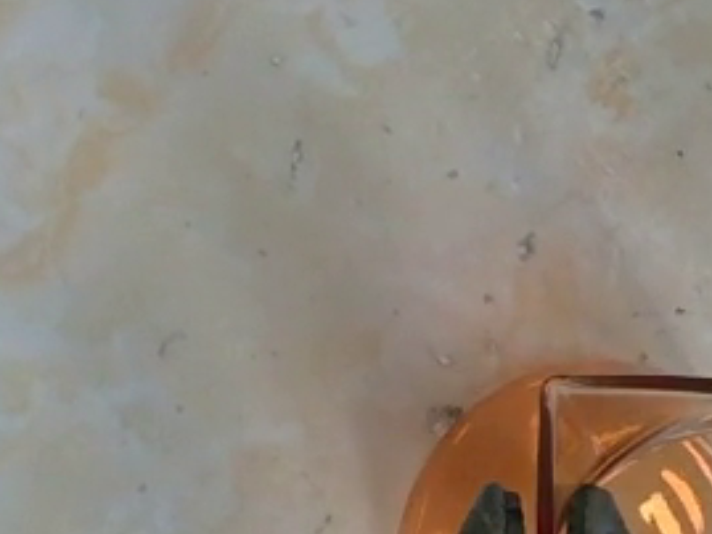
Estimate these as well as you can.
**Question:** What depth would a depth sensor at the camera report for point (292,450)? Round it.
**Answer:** 10 inches

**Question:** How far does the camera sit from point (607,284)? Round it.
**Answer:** 10 inches

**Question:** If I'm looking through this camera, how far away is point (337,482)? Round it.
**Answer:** 10 inches

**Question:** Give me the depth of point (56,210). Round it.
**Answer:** 10 inches

